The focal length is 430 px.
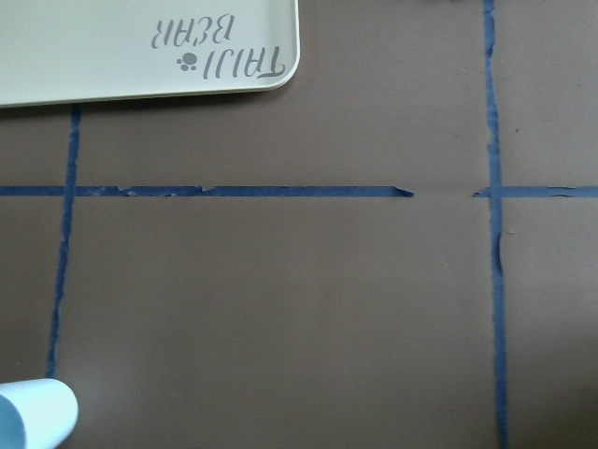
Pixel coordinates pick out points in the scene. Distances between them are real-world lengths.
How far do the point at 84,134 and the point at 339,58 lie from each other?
256 millimetres

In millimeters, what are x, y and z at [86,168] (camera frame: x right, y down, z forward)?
(-204, -52, 412)

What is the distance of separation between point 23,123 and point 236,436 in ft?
1.17

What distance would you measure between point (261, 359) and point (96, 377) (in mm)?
148

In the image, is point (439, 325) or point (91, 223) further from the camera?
point (91, 223)

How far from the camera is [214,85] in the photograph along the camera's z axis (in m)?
0.41

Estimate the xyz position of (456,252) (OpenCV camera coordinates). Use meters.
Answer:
(0.139, 0.026, 0.385)

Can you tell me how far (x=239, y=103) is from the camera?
0.41 meters

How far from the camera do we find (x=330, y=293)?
1.264ft

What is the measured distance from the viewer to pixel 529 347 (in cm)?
37.1

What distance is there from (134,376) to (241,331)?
0.339ft

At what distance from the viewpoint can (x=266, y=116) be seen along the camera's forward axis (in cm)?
41.0

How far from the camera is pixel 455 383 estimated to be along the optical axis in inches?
14.56

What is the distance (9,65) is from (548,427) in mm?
602

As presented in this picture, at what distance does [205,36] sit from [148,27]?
5.9 centimetres

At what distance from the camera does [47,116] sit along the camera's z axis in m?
0.42

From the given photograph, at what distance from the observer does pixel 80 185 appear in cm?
41.0

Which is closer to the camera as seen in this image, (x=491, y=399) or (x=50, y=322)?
(x=491, y=399)

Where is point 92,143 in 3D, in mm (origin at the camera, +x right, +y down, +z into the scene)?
(-199, -76, 415)

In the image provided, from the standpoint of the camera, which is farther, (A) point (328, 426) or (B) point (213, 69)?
(B) point (213, 69)

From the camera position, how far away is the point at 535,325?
373 millimetres
